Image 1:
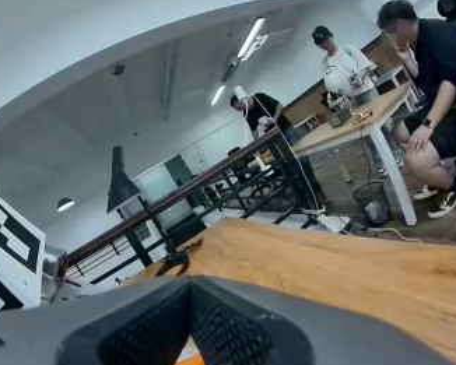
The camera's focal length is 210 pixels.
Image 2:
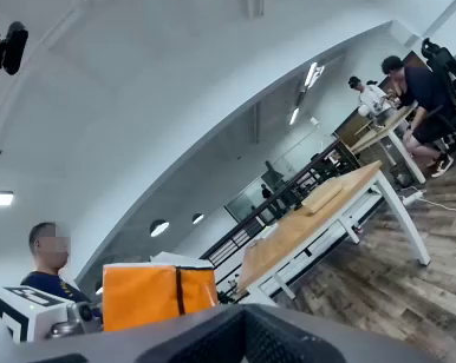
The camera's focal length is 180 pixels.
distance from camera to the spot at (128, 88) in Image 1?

Looks like 388 cm.

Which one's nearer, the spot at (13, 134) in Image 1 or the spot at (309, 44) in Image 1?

The spot at (13, 134) in Image 1 sits closer.

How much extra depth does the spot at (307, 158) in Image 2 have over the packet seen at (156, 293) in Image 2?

614 cm.

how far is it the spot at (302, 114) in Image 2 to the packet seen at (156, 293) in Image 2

Roughly 743 cm.

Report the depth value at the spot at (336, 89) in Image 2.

Estimated at 536 cm.

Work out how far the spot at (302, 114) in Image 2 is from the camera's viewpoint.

645 cm.

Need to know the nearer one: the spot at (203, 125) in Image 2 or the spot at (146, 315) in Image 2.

The closer one is the spot at (146, 315) in Image 2.

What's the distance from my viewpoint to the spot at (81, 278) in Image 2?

That's 235 cm.

